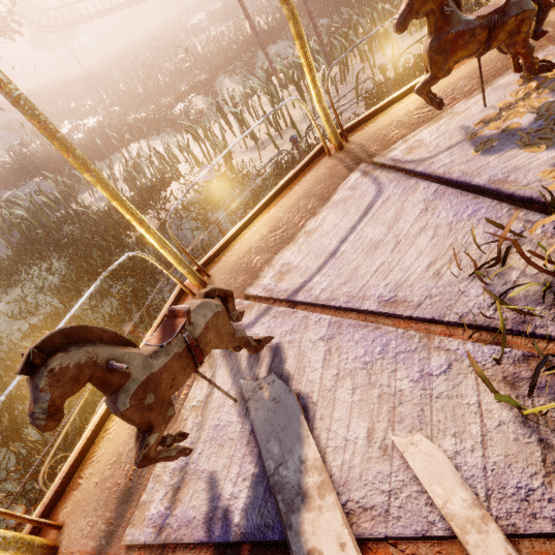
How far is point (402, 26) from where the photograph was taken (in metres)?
2.29

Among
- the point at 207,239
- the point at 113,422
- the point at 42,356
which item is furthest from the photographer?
the point at 207,239

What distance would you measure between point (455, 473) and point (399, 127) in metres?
2.92

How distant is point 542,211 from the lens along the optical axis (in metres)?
1.76

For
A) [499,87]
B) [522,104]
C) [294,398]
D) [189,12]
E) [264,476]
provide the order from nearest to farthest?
[264,476] < [294,398] < [522,104] < [499,87] < [189,12]

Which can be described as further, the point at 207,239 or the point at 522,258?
the point at 207,239

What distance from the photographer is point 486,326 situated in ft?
4.65

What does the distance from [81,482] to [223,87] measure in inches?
798

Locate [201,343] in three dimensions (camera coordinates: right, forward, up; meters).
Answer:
(-0.37, 1.62, -0.33)

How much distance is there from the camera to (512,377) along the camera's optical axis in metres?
1.26

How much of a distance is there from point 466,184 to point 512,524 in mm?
1918

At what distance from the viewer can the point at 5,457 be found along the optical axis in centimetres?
424

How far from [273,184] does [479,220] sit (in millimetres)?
5659

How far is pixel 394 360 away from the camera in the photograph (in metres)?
1.57

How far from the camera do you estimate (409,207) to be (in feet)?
7.56

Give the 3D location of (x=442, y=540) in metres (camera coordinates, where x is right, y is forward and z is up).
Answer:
(0.56, 1.06, -0.89)

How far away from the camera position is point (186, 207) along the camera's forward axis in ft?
24.7

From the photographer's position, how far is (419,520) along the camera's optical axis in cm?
110

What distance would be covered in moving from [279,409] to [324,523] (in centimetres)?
55

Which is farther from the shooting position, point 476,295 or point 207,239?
point 207,239

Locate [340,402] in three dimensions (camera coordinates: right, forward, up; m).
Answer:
(0.31, 1.58, -0.62)

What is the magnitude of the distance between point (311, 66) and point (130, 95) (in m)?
28.1

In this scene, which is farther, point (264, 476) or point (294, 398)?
point (294, 398)
